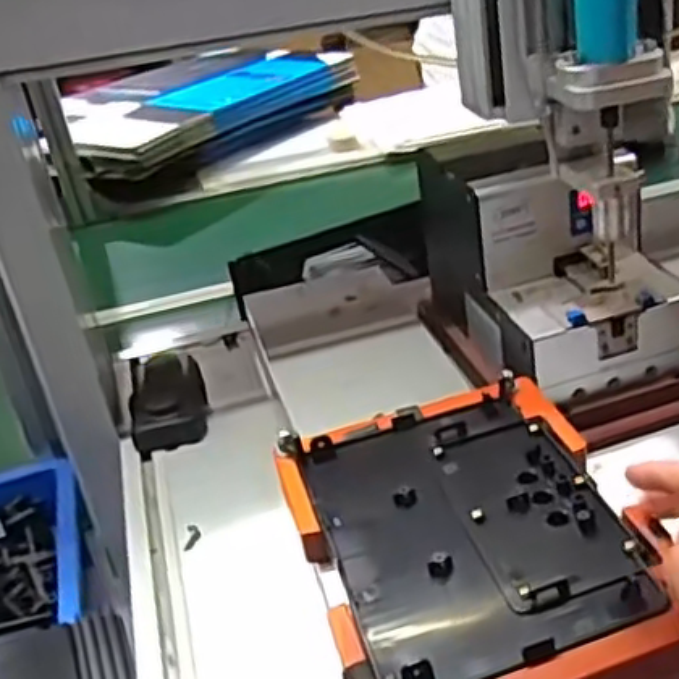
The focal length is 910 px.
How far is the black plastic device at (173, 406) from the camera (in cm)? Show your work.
Opposite edges: (168, 352), (168, 450)
Physical size ≈ 7.3 cm
Size in pixels = 450 - 352 = 98 px
Distance from the camera = focal length * physical size / size in pixels = 910 * 7.3 / 98 = 67.8 cm
